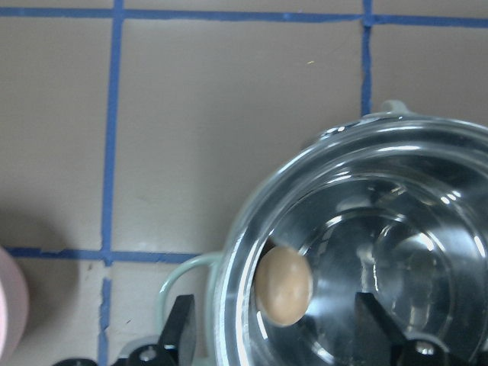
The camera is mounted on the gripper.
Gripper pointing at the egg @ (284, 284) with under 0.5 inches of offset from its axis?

no

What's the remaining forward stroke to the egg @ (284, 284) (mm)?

97 millimeters

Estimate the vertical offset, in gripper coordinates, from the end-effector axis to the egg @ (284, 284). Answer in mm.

down by 26 millimeters

